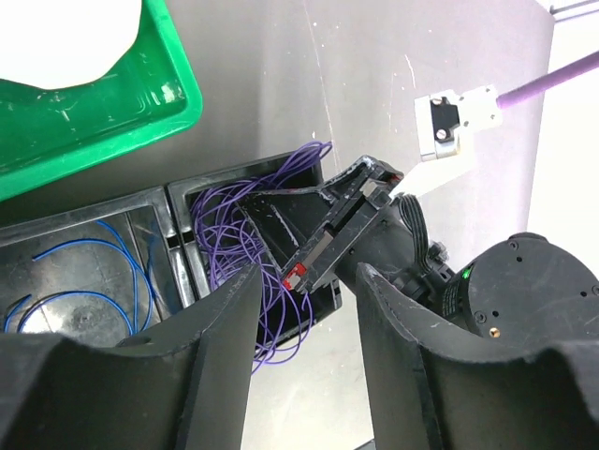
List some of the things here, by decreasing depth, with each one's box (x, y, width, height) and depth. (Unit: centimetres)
black plastic bin: [0, 187, 195, 160], 28.5 cm
green plastic tray: [0, 0, 202, 201], 26.4 cm
white plate: [0, 0, 141, 89], 14.1 cm

